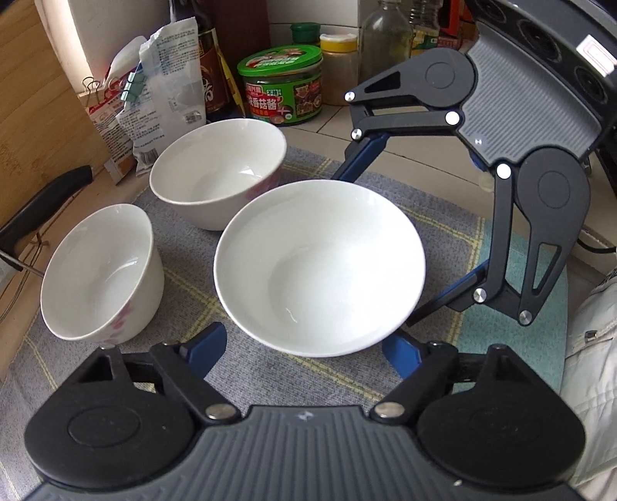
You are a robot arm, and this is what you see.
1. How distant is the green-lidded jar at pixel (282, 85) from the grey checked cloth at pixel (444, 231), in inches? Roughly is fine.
Roughly 9 in.
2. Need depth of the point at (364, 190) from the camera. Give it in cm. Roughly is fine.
Roughly 16 cm.
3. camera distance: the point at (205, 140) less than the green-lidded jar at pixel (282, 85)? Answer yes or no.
Yes.
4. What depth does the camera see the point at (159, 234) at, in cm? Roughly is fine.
Roughly 23 cm.
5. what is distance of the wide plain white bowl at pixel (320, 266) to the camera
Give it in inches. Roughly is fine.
Roughly 7 in.
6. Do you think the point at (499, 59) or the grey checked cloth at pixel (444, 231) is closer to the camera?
The point at (499, 59).
